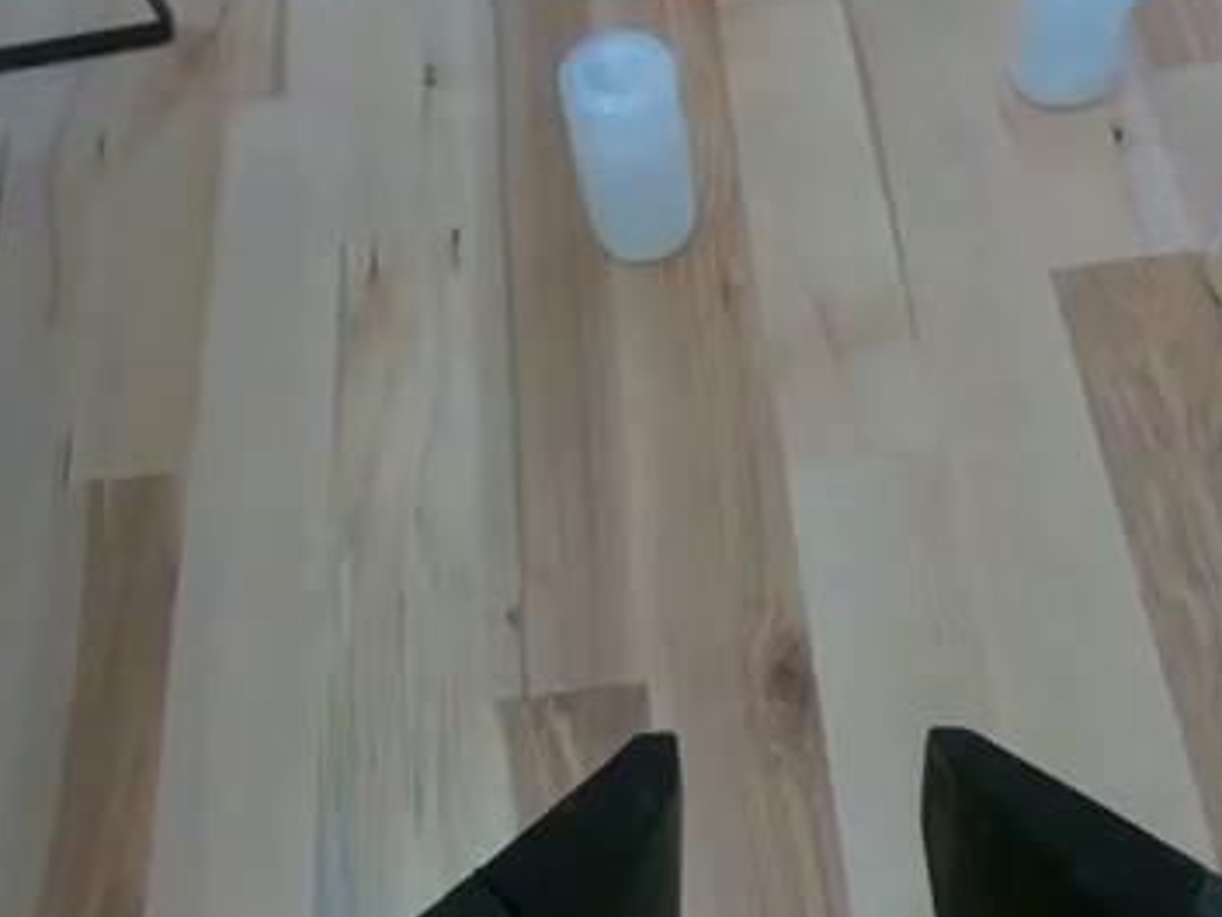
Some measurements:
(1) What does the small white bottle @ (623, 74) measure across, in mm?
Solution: About 33 mm.
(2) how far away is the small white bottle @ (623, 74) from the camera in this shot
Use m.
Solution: 0.304 m.
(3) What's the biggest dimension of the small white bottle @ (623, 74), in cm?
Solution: Best guess, 6.5 cm.
